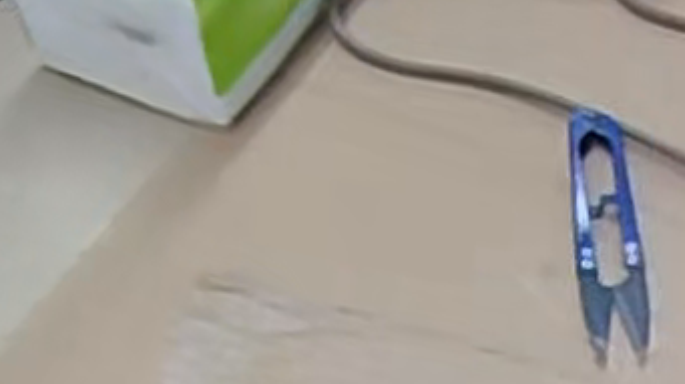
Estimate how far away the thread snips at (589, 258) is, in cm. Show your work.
Opposite edges: (576, 110), (605, 362)
Actual size ≈ 8.5 cm
Size in the image = √((605 - 576)² + (362 - 110)²) = 254 px
Focal length ≈ 1500 px
Depth = focal length · actual size / size in the image = 1500 · 8.5 / 254 = 50.2 cm
